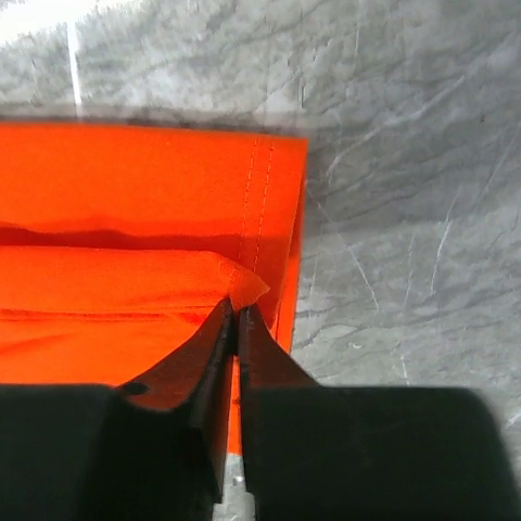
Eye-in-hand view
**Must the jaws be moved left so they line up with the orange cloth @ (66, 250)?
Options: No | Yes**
Yes

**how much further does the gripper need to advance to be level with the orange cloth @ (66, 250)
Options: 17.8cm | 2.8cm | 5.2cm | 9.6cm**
2.8cm

